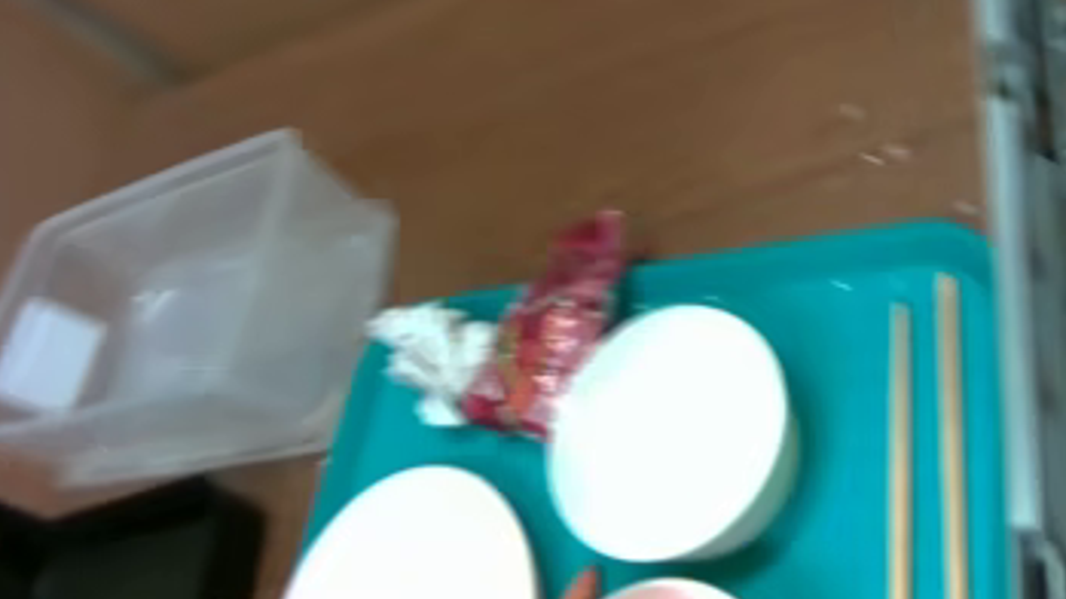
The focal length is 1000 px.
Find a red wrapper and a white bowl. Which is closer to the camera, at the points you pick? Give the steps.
Red wrapper: at (560, 313), depth: about 54.3 cm
White bowl: at (676, 444), depth: about 46.7 cm
Comparison: 46.7 < 54.3
Closer: white bowl
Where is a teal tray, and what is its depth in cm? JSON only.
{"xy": [820, 288], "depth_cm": 49.0}
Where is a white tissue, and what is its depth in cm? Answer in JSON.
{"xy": [438, 340], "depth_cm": 56.1}
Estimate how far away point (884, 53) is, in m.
0.543
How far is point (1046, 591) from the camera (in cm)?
28.8
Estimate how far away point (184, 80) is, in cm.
102.8
